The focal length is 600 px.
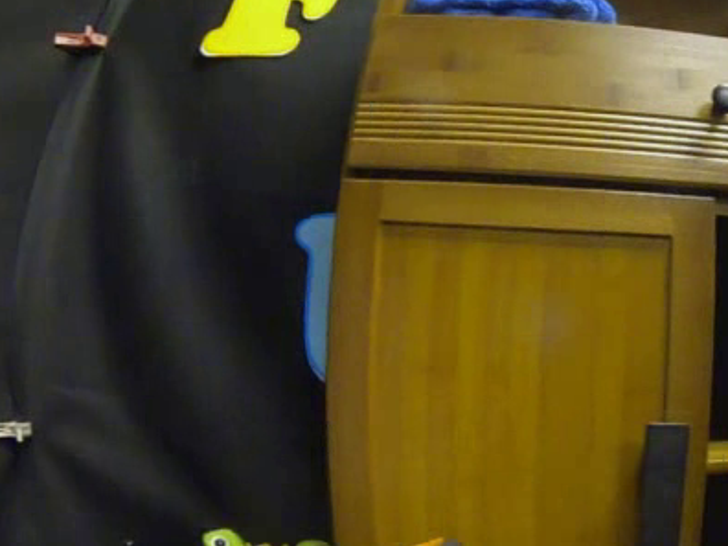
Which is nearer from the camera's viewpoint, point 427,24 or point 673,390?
point 673,390

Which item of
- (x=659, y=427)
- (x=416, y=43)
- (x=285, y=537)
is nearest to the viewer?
(x=659, y=427)

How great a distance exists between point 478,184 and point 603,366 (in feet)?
0.570

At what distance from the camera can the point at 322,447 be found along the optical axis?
2.872 feet

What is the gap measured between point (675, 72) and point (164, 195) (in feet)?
2.550

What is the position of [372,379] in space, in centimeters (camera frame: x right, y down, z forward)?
(0.3, 8.6, 42.0)

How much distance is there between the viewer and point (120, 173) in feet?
3.037

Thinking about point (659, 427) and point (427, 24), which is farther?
point (427, 24)

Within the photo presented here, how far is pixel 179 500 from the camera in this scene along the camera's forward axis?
2.947 feet

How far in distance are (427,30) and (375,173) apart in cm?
14.0

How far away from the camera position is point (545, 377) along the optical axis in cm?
39.4

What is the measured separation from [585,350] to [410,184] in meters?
0.185

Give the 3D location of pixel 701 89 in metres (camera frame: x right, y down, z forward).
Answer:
(0.247, -0.165, 0.375)

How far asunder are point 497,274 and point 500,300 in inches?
0.82

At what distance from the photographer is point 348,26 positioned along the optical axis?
907 millimetres

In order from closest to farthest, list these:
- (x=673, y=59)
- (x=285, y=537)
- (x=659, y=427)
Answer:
(x=659, y=427)
(x=673, y=59)
(x=285, y=537)

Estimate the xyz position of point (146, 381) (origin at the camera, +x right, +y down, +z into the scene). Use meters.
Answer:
(-0.370, 0.189, 0.910)

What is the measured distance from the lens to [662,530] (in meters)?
0.329

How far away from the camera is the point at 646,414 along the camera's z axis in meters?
0.372

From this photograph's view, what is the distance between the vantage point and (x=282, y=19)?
919mm

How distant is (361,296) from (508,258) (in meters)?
0.110

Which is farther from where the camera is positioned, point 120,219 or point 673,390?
point 120,219

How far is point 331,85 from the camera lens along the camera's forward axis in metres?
0.900
